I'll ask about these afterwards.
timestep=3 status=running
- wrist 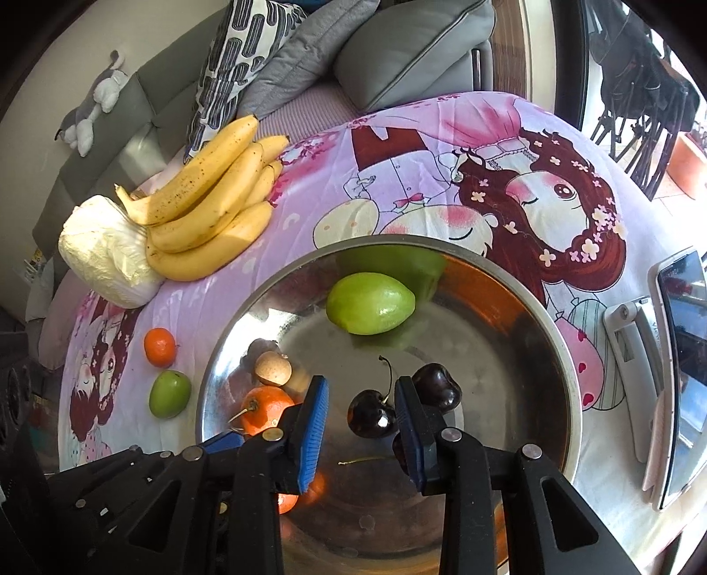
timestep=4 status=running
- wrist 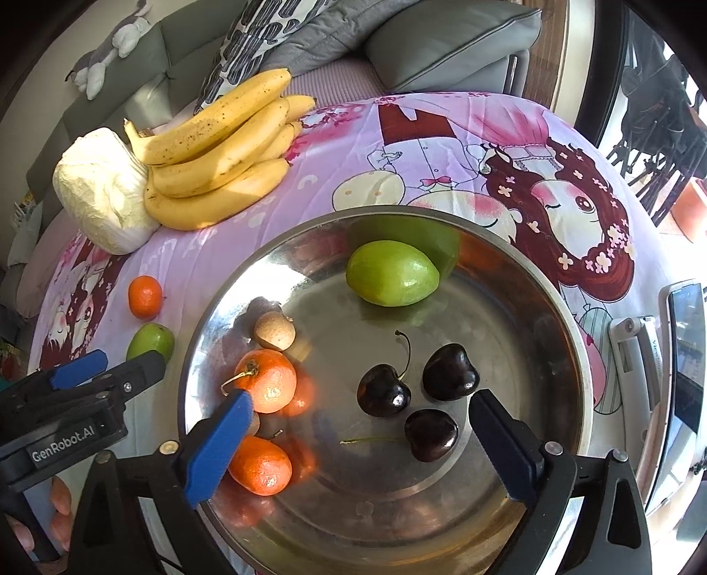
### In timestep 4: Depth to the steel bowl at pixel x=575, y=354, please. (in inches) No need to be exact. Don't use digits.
Four inches

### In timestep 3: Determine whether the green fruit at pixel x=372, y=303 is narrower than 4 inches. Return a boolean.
True

